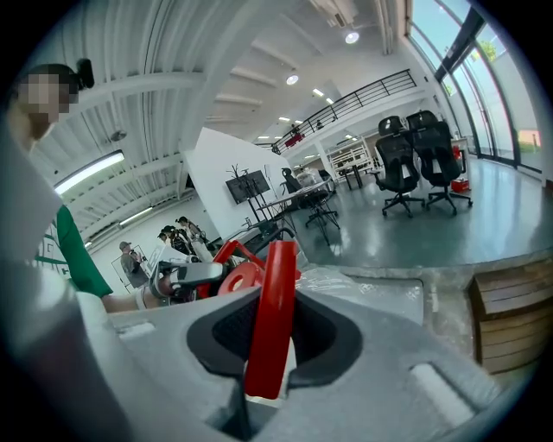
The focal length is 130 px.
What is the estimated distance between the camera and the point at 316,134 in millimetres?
5158

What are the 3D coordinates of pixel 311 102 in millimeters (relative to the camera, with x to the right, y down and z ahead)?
(1499, -5504, 4636)

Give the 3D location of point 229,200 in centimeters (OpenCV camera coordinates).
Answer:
(-127.2, -57.0, 324.7)

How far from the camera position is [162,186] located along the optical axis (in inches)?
122.69

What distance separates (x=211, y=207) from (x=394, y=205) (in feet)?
10.754

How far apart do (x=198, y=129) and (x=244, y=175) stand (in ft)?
6.075

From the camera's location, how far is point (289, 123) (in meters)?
5.686

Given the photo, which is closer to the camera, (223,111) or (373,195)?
(373,195)

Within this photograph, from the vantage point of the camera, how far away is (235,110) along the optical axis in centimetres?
506.6

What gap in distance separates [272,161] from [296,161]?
8.053 feet

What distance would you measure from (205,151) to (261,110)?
498.6cm

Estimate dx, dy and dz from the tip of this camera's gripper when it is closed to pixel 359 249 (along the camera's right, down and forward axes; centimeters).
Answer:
(84.9, 23.3, 112.9)

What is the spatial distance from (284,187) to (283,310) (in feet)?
14.889

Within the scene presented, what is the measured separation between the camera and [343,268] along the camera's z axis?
1148 mm

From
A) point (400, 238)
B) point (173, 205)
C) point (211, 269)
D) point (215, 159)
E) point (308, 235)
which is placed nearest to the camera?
point (211, 269)

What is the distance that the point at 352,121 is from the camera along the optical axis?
13.637 ft

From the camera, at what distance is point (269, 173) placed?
4.145 meters

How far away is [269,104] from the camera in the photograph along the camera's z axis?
5141 mm

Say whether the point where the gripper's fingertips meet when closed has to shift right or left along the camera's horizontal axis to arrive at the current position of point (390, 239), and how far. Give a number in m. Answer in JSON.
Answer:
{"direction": "right", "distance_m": 1.163}

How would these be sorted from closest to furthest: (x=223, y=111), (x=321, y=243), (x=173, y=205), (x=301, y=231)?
(x=321, y=243)
(x=301, y=231)
(x=173, y=205)
(x=223, y=111)

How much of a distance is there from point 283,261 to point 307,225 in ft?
8.153

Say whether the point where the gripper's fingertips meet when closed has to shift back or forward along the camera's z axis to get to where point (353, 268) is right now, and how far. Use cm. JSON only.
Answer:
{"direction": "forward", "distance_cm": 95.8}

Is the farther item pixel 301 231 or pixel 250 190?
pixel 250 190

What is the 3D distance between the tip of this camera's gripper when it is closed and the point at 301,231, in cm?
235.4

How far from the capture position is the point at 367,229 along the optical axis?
1.481 meters

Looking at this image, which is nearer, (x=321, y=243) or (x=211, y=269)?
(x=211, y=269)

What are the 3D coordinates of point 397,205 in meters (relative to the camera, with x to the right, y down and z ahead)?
(1.808, -0.256, 1.575)
